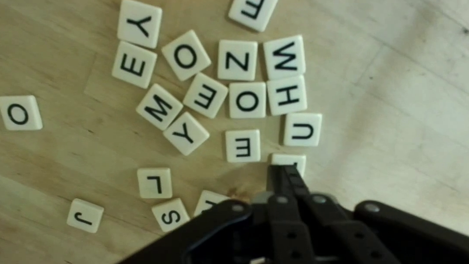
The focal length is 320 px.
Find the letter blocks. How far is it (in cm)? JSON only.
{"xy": [247, 101], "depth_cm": 16.5}
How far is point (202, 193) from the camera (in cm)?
18.8
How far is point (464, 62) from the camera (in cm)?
16.0
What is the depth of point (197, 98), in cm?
16.5
